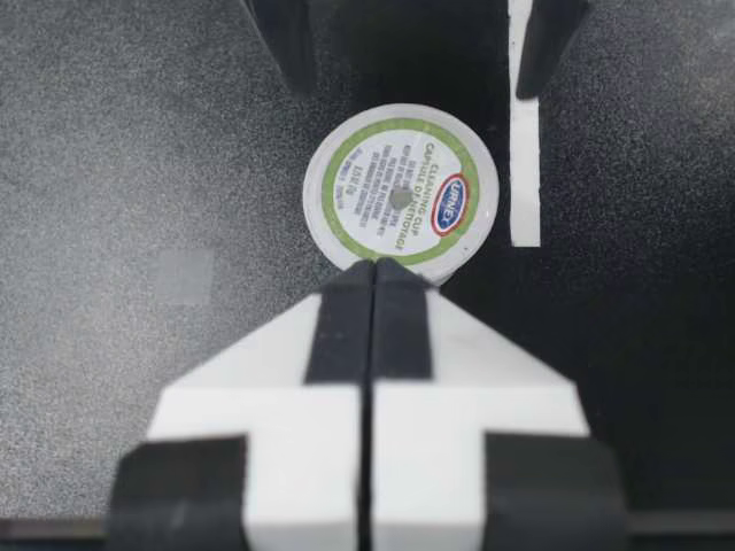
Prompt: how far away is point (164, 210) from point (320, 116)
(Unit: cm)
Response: 6.0

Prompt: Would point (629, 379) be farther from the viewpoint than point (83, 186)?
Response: no

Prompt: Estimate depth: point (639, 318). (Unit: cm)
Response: 21.4

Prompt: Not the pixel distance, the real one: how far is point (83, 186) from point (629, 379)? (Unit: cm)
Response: 18.3

